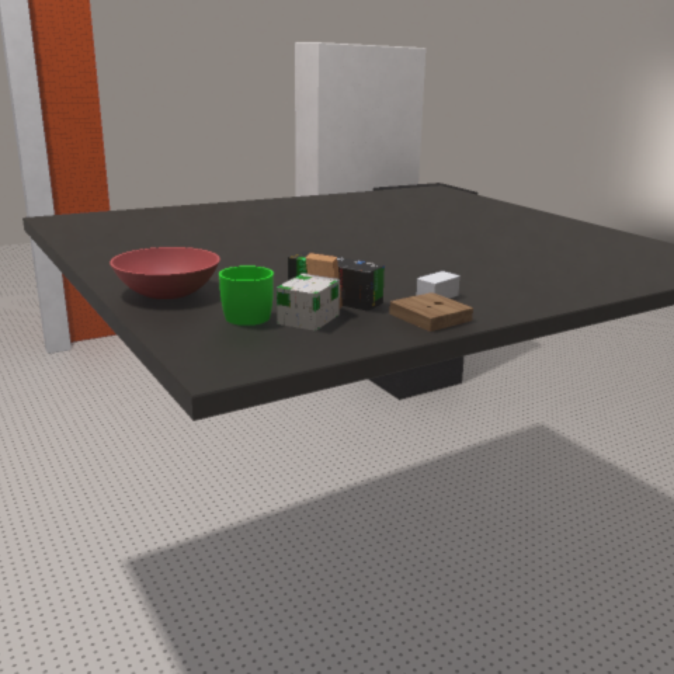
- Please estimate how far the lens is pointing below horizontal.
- 21 deg
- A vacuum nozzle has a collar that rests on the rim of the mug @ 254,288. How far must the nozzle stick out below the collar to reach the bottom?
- 54 mm
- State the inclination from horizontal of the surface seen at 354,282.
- 90 deg
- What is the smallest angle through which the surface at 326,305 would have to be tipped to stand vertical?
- 0 deg
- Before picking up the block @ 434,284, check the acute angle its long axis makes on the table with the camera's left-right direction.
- 44 deg
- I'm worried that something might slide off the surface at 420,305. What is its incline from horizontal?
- 1 deg
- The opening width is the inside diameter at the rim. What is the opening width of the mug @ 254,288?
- 66 mm
